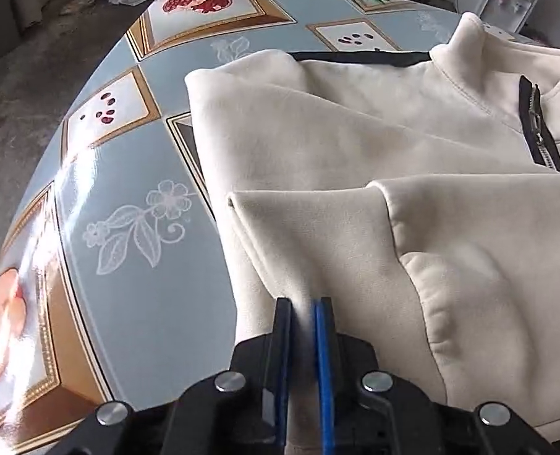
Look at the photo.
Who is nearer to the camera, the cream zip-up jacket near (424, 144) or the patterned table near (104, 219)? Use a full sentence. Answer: Out of the cream zip-up jacket near (424, 144) and the patterned table near (104, 219), closest to the camera is the patterned table.
